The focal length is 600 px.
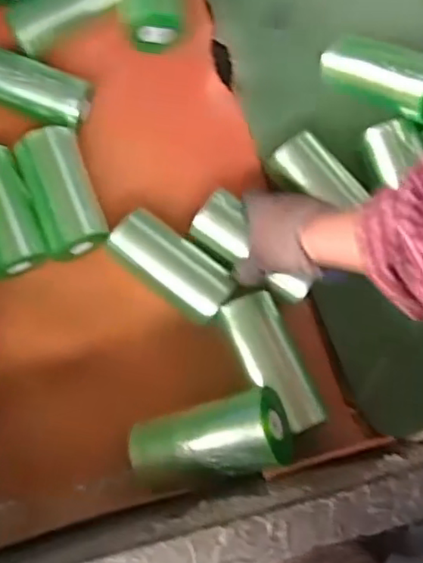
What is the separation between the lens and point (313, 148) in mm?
597

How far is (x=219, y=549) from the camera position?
1.222 ft

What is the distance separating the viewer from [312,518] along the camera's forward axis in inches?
15.13

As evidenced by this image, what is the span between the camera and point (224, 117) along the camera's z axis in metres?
0.66

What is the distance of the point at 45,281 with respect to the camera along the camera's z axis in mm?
583

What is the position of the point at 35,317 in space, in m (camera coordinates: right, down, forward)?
(-0.171, 0.033, 0.573)

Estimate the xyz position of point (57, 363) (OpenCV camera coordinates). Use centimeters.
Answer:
(-14.7, 7.6, 56.5)

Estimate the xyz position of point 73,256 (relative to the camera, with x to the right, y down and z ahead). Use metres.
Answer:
(-0.137, -0.026, 0.582)

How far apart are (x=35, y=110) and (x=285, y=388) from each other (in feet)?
1.21

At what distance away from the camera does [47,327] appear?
572mm

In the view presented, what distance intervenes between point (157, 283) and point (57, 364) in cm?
12.0

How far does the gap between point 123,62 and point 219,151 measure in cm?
14.5

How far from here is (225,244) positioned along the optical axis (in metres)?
0.58

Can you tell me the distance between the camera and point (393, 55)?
0.60 meters

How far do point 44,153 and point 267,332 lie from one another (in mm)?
273

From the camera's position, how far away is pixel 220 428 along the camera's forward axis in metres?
0.50
